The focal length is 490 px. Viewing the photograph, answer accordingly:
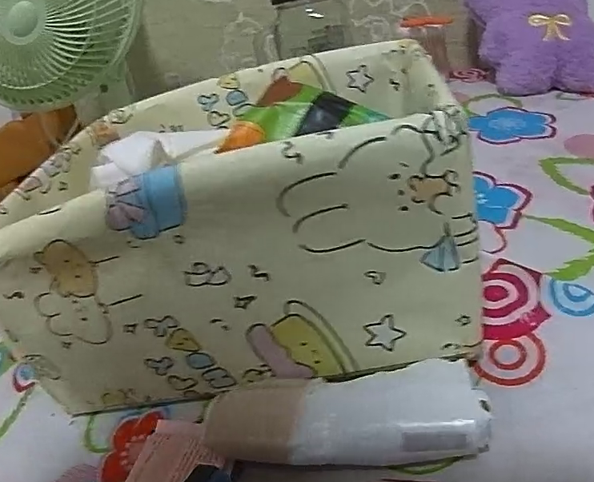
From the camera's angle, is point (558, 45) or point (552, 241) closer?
point (552, 241)

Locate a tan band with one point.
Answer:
(262, 422)

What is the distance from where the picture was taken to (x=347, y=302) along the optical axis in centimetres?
15.9

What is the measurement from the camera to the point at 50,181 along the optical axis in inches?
9.02

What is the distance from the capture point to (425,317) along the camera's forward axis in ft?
0.52

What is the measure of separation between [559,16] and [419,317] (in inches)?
16.37

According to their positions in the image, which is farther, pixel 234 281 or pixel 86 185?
pixel 86 185

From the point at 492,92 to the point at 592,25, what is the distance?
5.33 inches

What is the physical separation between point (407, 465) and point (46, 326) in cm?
14.0

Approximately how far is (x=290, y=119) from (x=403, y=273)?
0.303 ft

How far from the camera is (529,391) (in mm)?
152

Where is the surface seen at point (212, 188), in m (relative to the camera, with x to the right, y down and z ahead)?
(-0.024, -0.015, 0.139)

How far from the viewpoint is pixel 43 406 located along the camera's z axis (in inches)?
8.93

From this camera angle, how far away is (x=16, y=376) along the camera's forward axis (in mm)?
259

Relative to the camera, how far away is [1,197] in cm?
71.3

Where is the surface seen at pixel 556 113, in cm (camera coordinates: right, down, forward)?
(21.7, -12.2, 38.0)

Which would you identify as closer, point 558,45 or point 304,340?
point 304,340

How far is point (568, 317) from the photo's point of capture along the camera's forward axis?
0.18 meters
